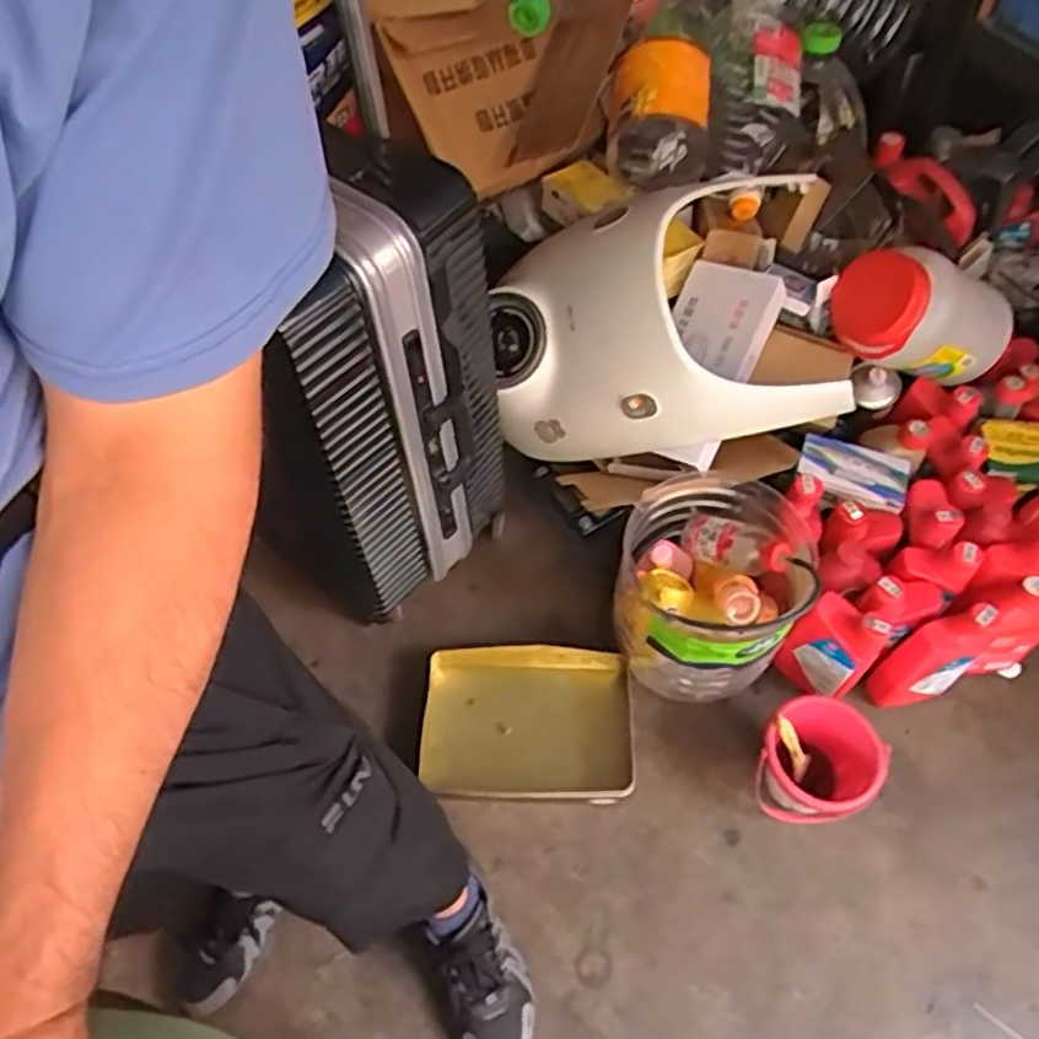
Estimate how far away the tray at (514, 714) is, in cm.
122.8
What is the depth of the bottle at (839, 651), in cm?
117.5
